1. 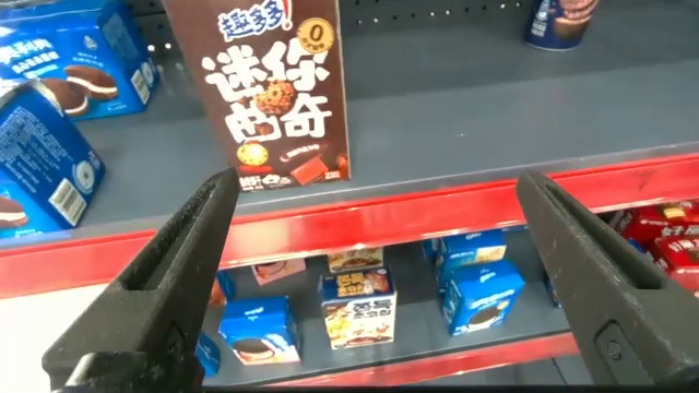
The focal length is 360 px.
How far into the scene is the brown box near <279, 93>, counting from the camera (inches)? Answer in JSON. {"value_in": 9}
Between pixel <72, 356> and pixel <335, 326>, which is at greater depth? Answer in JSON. {"value": "pixel <335, 326>"}
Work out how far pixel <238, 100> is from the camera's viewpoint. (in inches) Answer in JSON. {"value_in": 9}
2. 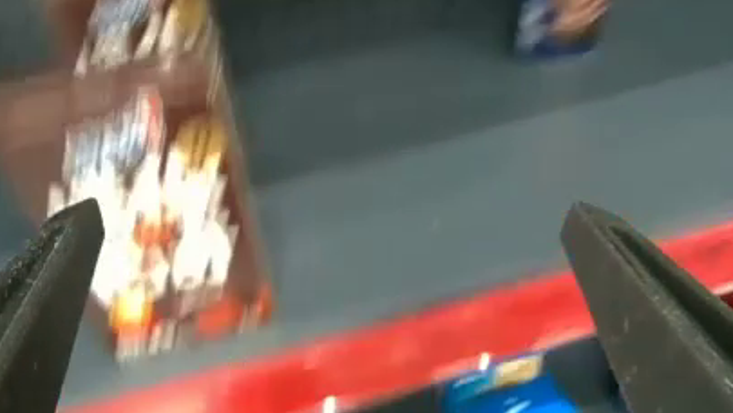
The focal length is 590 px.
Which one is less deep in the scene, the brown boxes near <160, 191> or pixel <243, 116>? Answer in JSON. {"value": "brown boxes near <160, 191>"}
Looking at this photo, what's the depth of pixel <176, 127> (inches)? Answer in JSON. {"value_in": 9}
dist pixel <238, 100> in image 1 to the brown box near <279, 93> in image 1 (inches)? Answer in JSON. {"value_in": 1}
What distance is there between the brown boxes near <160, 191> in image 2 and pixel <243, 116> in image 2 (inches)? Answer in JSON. {"value_in": 8}
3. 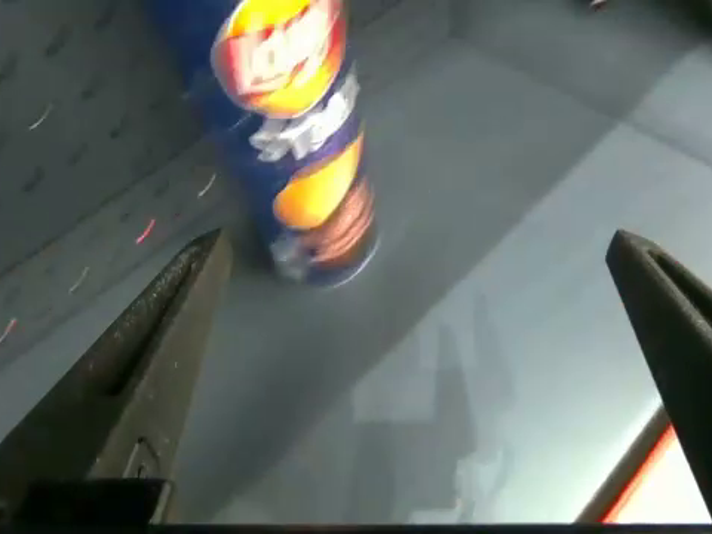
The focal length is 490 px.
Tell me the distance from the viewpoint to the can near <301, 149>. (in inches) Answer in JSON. {"value_in": 8}
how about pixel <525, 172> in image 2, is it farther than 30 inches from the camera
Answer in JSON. {"value": false}
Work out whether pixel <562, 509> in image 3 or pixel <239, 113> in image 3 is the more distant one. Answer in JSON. {"value": "pixel <562, 509> in image 3"}
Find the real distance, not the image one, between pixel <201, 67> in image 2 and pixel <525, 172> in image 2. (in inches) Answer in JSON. {"value_in": 9}
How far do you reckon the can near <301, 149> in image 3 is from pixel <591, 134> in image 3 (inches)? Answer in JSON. {"value_in": 9}
